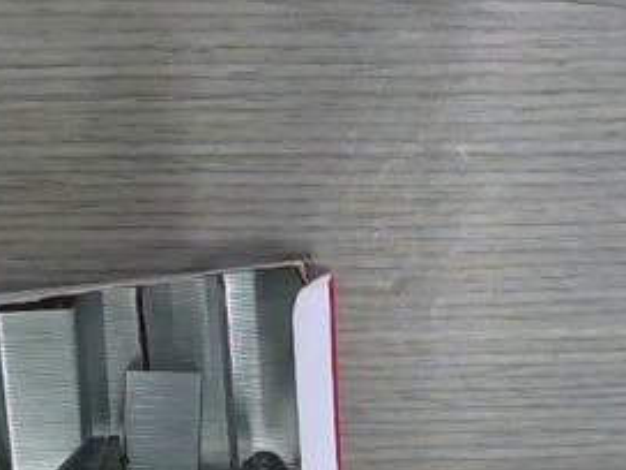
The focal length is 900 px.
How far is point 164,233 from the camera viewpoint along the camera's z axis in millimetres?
146

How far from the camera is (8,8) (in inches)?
5.31

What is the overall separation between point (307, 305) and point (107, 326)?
0.033 m

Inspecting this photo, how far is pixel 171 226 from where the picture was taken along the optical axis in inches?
5.73

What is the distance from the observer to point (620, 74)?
0.500ft

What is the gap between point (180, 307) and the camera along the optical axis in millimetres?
146

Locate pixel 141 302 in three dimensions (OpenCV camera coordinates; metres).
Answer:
(-0.028, 0.011, 0.144)

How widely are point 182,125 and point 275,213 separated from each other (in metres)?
0.020

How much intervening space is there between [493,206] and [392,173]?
18 millimetres

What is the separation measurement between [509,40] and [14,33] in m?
0.075

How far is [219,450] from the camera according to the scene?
151 mm

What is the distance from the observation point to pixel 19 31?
136 mm

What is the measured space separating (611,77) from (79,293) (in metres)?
0.091

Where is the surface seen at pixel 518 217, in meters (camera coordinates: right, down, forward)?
(0.033, -0.002, 0.155)

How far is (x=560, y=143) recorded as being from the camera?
0.153m

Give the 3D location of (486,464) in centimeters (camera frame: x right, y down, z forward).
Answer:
(3.1, 4.1, 16.4)

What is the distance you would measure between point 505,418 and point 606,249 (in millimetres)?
33

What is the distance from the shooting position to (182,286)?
0.145 metres
